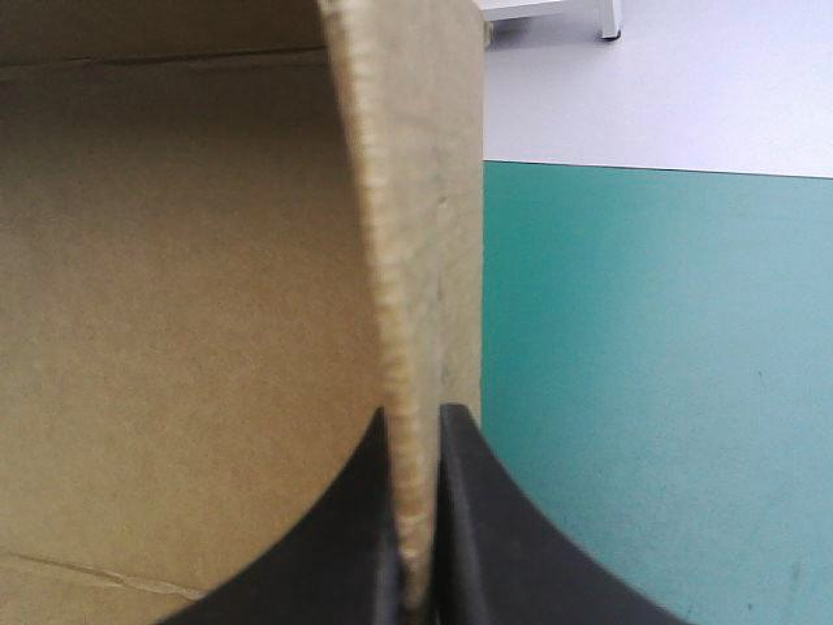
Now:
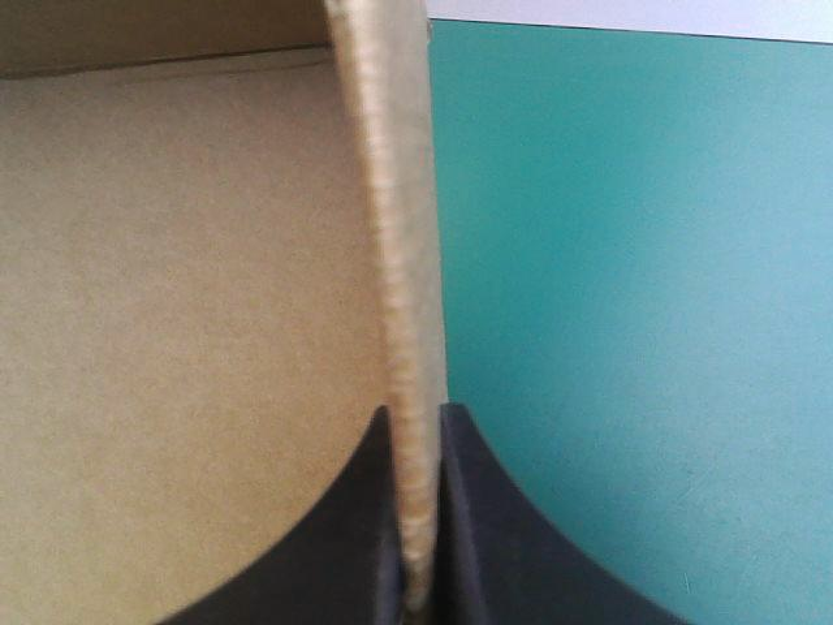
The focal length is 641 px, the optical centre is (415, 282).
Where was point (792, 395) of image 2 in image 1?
[705, 396]
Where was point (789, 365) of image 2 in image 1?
[702, 377]
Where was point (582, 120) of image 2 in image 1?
[543, 223]
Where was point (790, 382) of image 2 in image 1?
[704, 387]
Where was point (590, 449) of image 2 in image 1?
[569, 446]
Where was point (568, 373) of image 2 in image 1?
[548, 395]
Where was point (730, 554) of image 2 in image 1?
[674, 506]
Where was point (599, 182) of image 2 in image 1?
[559, 264]
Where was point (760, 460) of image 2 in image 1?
[689, 441]
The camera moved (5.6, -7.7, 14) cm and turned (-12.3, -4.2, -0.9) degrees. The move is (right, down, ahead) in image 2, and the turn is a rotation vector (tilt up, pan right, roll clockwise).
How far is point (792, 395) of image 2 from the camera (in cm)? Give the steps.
Match in image 1: (705, 396)
Lens distortion: small
Without the rotation = (705, 396) rotated by (12.3, 4.2, 0.9) degrees = (758, 264)
Disparity in y = 264 - 395 = -131 px
Pixels from centre = 264 - 282 = -18 px
Depth = (focal length * move down - pixels from centre * move ahead) / disparity = (641 * (-7.7) - (-18) * 14) / (-131) = (-4935.7 - (-252)) / (-131) = -4683.7 / (-131) = 35.8 cm
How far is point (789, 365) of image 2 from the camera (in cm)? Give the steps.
Match in image 1: (702, 377)
Lens distortion: small
Without the rotation = (702, 377) rotated by (12.3, 4.2, 0.9) degrees = (757, 245)
Disparity in y = 245 - 365 = -120 px
Pixels from centre = 245 - 282 = -37 px
Depth = (focal length * move down - pixels from centre * move ahead) / disparity = (641 * (-7.7) - (-37) * 14) / (-120) = (-4935.7 - (-518)) / (-120) = -4417.7 / (-120) = 36.8 cm
